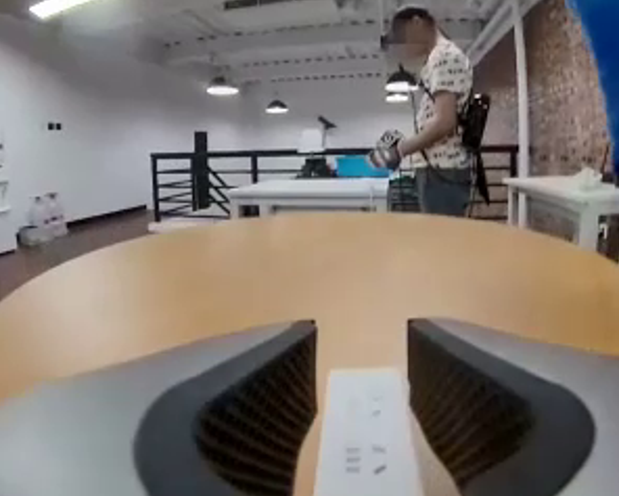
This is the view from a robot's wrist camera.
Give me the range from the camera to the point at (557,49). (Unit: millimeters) Around 1752 millimeters.
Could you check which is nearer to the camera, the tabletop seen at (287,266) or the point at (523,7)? I'd say the tabletop seen at (287,266).
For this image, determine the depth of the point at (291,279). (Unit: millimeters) Depth: 525 millimeters.
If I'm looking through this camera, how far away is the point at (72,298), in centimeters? It's 43.6 centimeters away.
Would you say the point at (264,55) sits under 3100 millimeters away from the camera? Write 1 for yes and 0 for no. 0
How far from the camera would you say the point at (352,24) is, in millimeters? Close to 3299 millimeters.
